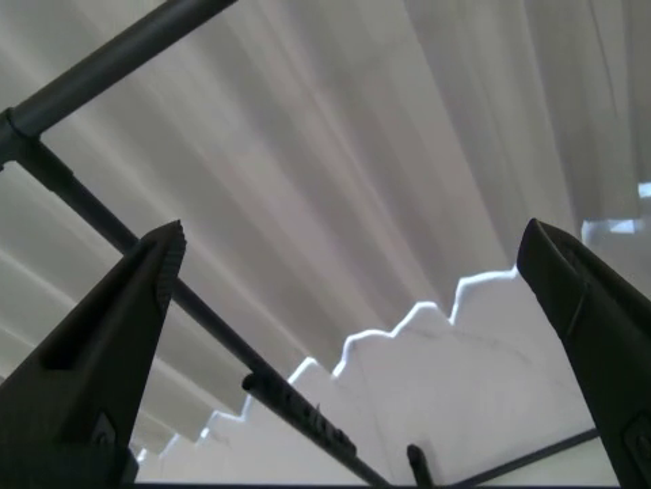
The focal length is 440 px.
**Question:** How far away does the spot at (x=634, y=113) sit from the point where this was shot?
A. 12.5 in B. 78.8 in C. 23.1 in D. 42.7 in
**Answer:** D

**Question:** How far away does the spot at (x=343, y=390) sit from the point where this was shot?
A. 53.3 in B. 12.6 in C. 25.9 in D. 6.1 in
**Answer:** A

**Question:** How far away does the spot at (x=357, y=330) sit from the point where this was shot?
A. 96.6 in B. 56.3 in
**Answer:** B

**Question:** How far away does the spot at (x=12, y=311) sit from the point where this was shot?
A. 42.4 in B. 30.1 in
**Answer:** A

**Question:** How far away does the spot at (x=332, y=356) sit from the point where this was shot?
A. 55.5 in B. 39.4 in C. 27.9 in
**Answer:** A

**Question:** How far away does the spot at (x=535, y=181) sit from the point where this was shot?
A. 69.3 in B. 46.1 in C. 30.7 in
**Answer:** B

